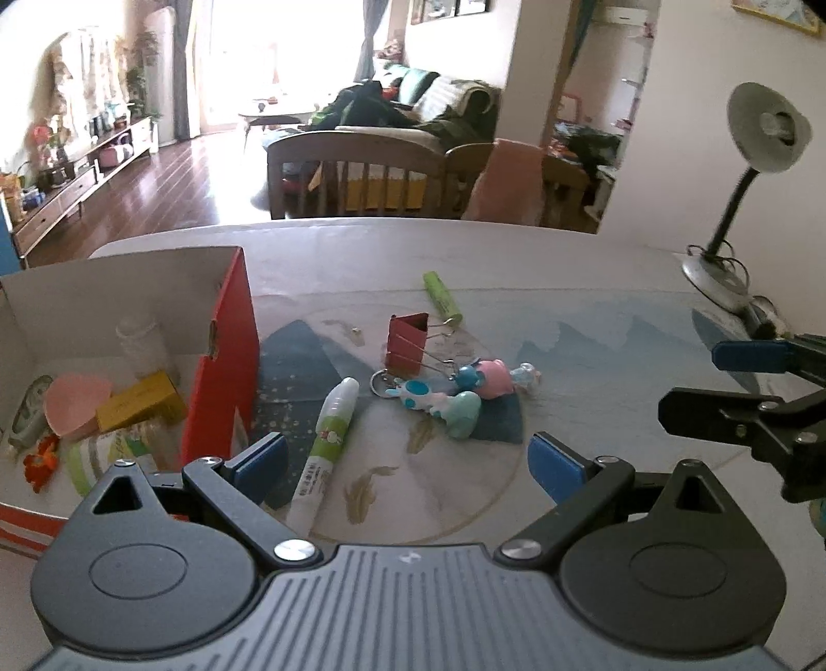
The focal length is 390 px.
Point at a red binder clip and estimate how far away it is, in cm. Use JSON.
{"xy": [407, 342], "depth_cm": 32.4}
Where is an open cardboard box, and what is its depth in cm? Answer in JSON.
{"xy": [222, 351], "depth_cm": 21.2}
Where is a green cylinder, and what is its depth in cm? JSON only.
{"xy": [442, 294], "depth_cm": 41.3}
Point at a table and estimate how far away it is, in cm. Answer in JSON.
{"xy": [593, 288], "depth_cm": 49.9}
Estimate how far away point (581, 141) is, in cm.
296.3
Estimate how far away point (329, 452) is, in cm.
25.6
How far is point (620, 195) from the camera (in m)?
1.10
